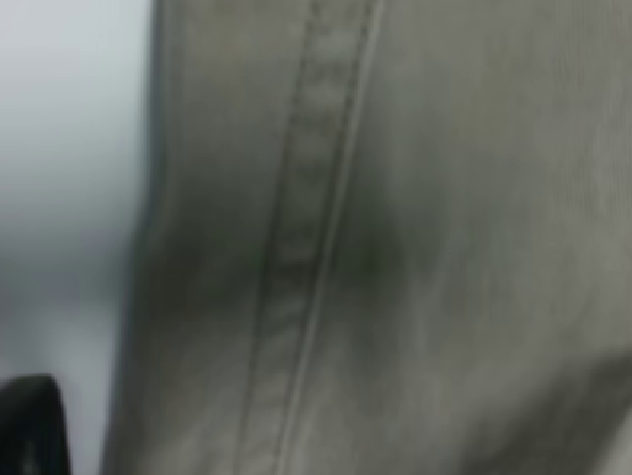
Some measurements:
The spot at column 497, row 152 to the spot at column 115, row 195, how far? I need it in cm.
4.8 centimeters
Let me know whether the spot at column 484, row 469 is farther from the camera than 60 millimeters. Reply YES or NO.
YES
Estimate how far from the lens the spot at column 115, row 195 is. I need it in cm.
10.7 centimeters
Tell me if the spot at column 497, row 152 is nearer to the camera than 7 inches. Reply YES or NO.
YES
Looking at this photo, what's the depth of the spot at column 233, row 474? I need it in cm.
12.9 centimeters
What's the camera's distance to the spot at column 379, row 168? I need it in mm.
109 millimeters
